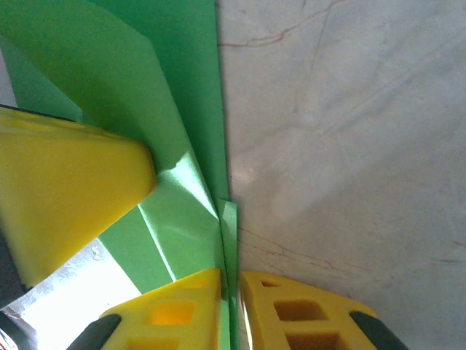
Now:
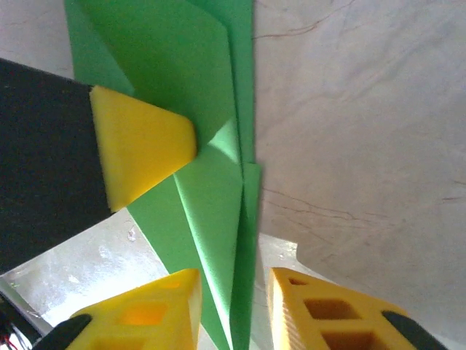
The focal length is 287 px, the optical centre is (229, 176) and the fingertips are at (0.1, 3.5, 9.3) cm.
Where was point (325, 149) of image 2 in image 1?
[298, 189]
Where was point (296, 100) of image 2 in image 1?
[262, 129]
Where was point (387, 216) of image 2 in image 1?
[372, 270]
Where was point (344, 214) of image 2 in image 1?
[321, 262]
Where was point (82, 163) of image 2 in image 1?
out of view
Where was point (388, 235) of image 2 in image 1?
[372, 289]
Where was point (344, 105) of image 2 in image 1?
[322, 139]
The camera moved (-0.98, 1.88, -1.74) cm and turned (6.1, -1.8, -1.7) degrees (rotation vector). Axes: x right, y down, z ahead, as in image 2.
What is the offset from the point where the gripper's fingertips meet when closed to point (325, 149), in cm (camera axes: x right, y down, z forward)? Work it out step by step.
Same point in image 1: (298, 189)
Lens distortion: small
Without the rotation = (298, 189) rotated by (-6.1, 1.8, 1.7) degrees = (308, 222)
Disparity in y = 222 - 149 = 73 px
Pixels from centre = 222 - 176 = 46 px
Depth = (focal length * move down - pixels from centre * move ahead) / disparity = (287 * 1.88 - 46 * (-1.74)) / 73 = (539.56 - (-80.04)) / 73 = 619.6 / 73 = 8.5 cm
Right of the camera = (x - centre x) * depth / focal length = (325 - 229) * 8.5 / 287 = 2.8 cm
Down from the camera = (y - centre y) * depth / focal length = (149 - 176) * 8.5 / 287 = -0.8 cm
Offset = (right, down, depth) - fingertips = (2.8, -0.8, 8.5) - (0.1, 3.5, 9.3) = (2.7, -4.3, -0.8) cm
If I closed now, would that point be between the fingertips? no
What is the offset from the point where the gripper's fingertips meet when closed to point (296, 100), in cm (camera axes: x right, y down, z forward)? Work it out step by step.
Same point in image 1: (262, 129)
Lens distortion: small
Without the rotation = (262, 129) rotated by (-6.1, 1.8, 1.7) degrees = (272, 161)
Disparity in y = 161 - 100 = 61 px
Pixels from centre = 161 - 176 = -15 px
Depth = (focal length * move down - pixels from centre * move ahead) / disparity = (287 * 1.88 - (-15) * (-1.74)) / 61 = (539.56 - 26.1) / 61 = 513.46 / 61 = 8.4 cm
Right of the camera = (x - centre x) * depth / focal length = (296 - 229) * 8.4 / 287 = 2.0 cm
Down from the camera = (y - centre y) * depth / focal length = (100 - 176) * 8.4 / 287 = -2.2 cm
Offset = (right, down, depth) - fingertips = (2.0, -2.2, 8.4) - (0.1, 3.5, 9.3) = (1.9, -5.7, -0.9) cm
If I closed now, would that point be between the fingertips? no
